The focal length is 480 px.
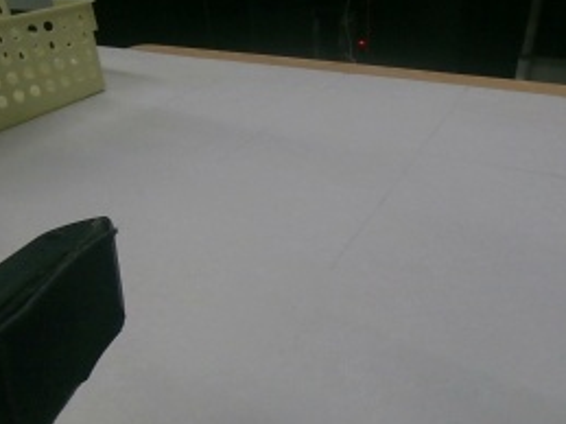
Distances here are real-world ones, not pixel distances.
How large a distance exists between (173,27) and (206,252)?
115.3cm

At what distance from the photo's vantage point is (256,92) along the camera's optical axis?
1.464ft

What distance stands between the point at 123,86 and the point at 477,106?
0.339m

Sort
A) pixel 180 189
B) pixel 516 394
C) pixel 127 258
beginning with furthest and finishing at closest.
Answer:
pixel 180 189 > pixel 127 258 > pixel 516 394

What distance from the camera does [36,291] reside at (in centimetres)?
6.5

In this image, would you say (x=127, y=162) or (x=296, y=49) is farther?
(x=296, y=49)

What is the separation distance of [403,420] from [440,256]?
91mm

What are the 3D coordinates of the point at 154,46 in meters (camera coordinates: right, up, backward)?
(-0.166, 0.214, -0.628)

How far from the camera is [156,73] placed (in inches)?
20.55

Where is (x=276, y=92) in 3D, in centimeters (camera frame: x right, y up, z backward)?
(-0.5, 11.0, -44.2)

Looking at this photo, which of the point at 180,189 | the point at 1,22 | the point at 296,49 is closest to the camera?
the point at 180,189

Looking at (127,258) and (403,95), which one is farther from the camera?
(403,95)

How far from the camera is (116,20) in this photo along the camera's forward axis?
3.631ft

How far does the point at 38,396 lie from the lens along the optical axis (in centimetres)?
6.5

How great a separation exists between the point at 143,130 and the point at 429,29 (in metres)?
1.434

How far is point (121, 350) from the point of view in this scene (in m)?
0.189

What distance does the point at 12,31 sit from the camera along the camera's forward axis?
15.56 inches

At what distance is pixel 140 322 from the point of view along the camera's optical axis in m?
0.202

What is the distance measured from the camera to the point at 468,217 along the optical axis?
0.817ft

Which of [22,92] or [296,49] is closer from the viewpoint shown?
[22,92]

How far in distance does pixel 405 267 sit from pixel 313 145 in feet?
0.474

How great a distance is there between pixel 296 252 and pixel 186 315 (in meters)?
0.061

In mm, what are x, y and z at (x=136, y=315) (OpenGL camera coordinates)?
(-62, -44, -206)
